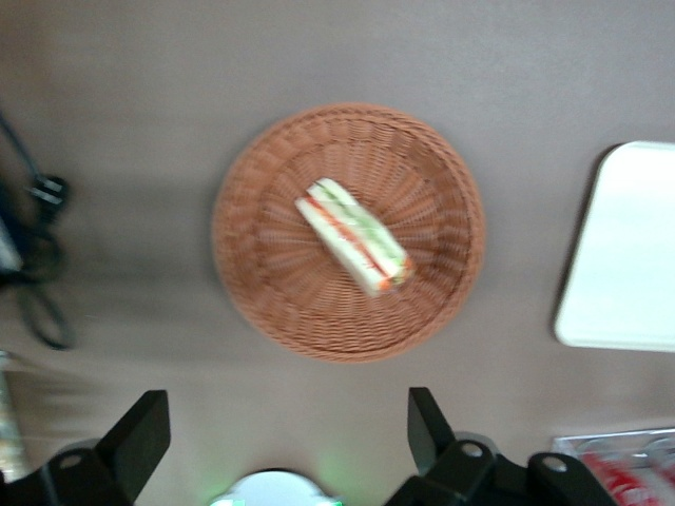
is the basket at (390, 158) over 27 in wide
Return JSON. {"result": false}
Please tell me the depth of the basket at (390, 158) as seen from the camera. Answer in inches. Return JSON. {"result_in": 18.1}
